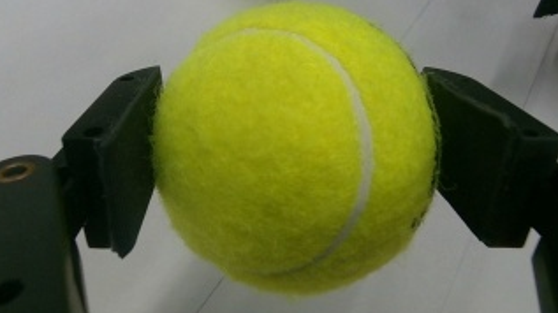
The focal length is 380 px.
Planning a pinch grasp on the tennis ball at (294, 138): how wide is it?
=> Approximately 6.6 centimeters.
